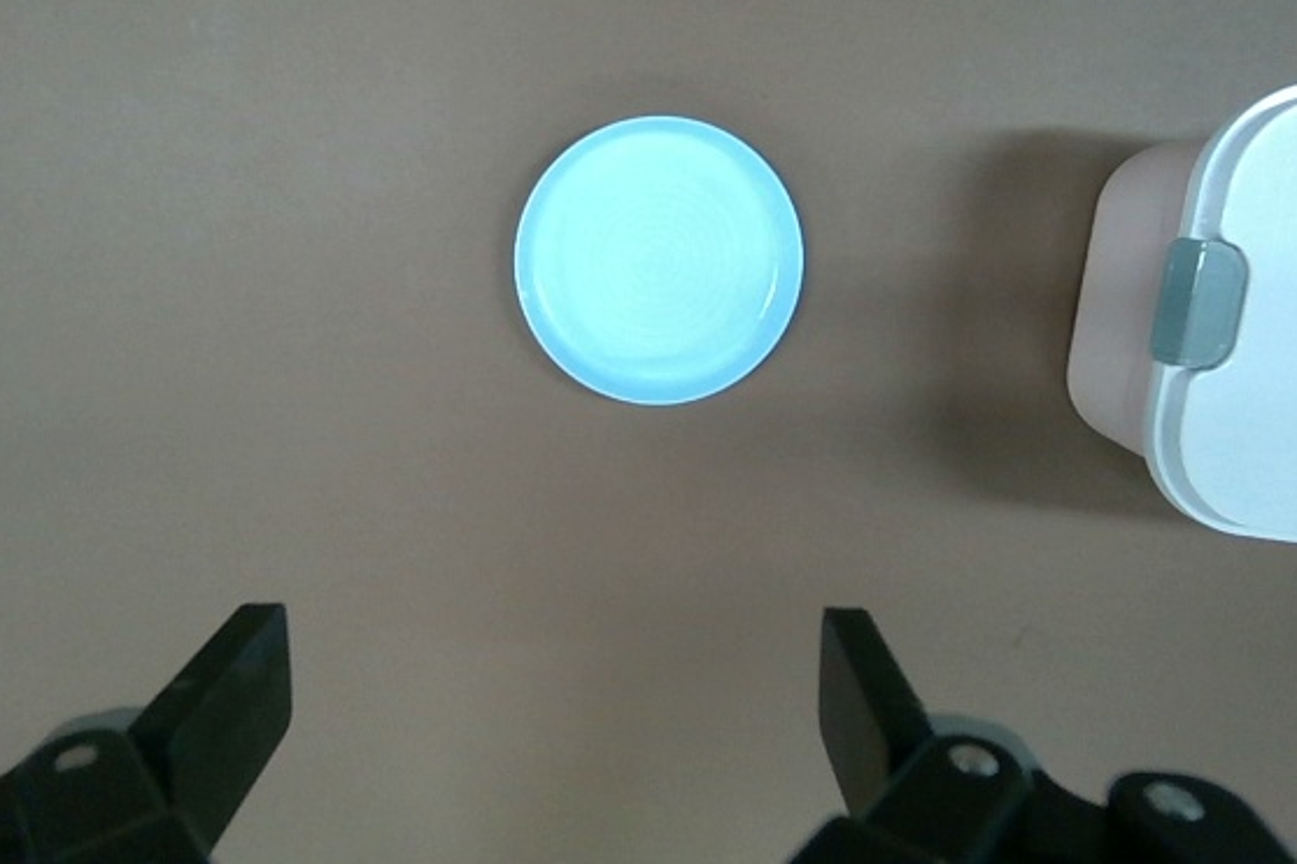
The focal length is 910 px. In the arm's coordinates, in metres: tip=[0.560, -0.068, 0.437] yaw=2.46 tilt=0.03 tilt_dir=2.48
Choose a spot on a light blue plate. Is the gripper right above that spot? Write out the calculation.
Light blue plate: at (657, 238)
Spot straight below the gripper: (575, 355)
Offset right in the image ≈ 0.055 m
Offset up in the image ≈ 0.075 m
Image right, in the arm's axes = (cos(yaw), sin(yaw)) = (cos(2.46), sin(2.46)) = (-0.777, 0.630)
Image up, in the arm's axes = (-sin(yaw), cos(yaw)) = (-0.630, -0.777)
Move = offset right · image right + offset up · image up = 0.055 · (-0.777, 0.630) + 0.075 · (-0.630, -0.777) = (-0.090, -0.024) m
Target = tip + move = (0.560, -0.068) + (-0.090, -0.024) = (0.470, -0.092) m
Length of the move = √((-0.090)² + (-0.024)²) = 0.093 m
Lined up (within 0.02 m)? 0.093 ≥ 0.02, so no
